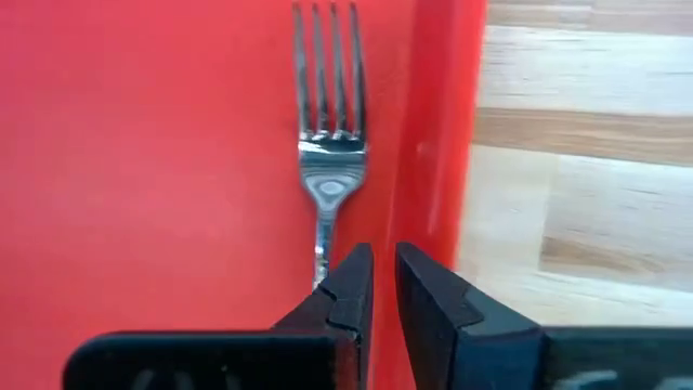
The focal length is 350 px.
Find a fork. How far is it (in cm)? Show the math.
Pixel: (332, 151)
Endpoints: (298, 146), (365, 144)
Size in the image = √((365 − 298)² + (146 − 144)²) = 67 px
Physical size ≈ 2.6 cm
Distance = focal length × physical size ÷ size in the image = 350 × 2.6 ÷ 67 = 13.6 cm
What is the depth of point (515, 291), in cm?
13.2
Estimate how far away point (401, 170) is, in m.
0.134
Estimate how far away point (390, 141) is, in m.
0.134
